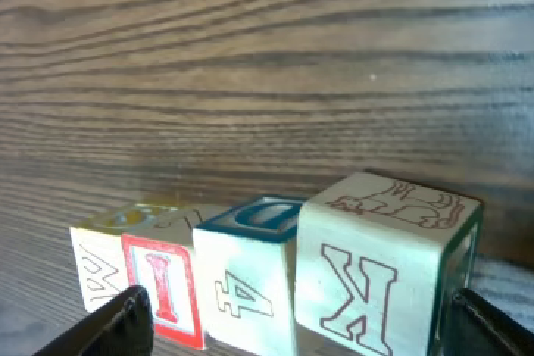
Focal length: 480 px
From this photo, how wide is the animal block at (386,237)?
~0.031 metres
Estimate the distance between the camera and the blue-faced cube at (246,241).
~0.110 metres
